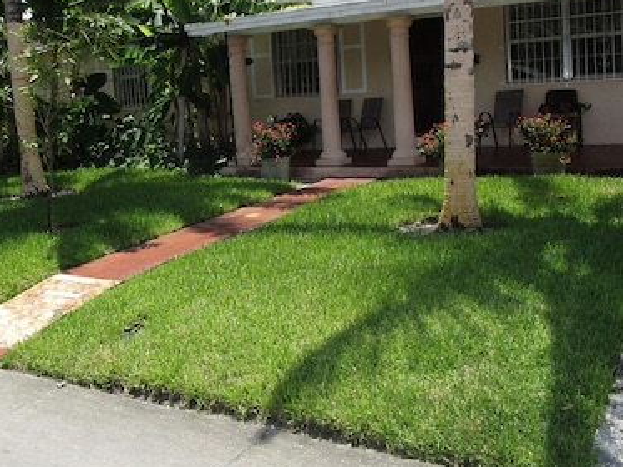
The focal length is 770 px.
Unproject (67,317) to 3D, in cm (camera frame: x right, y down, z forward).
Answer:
(-198, 68, 624)

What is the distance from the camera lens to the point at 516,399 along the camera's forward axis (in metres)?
4.20

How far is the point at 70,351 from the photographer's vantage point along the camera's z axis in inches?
221

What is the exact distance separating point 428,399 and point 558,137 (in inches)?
249

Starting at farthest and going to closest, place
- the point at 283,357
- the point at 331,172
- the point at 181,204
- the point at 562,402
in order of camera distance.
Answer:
the point at 331,172 → the point at 181,204 → the point at 283,357 → the point at 562,402

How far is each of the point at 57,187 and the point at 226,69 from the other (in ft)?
12.7

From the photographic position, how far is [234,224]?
9.09 meters

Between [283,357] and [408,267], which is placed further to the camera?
[408,267]

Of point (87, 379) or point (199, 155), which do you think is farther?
point (199, 155)

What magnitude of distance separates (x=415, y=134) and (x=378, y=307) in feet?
24.9

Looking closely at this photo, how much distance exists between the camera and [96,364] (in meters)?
5.34

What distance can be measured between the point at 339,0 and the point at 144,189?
491cm

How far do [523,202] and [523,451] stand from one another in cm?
487

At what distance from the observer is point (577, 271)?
5.93 metres

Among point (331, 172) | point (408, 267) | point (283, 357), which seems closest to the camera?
point (283, 357)

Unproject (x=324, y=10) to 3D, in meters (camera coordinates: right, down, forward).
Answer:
(0.20, -3.29, 11.18)

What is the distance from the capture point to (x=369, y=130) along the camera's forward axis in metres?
13.9

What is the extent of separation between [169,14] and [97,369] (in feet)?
32.2

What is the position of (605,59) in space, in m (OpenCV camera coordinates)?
(4.47, -2.66, 11.76)

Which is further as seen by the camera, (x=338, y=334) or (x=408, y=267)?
(x=408, y=267)

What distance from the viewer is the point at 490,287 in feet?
18.5

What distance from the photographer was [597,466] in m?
3.74

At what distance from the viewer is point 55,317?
6.47 m
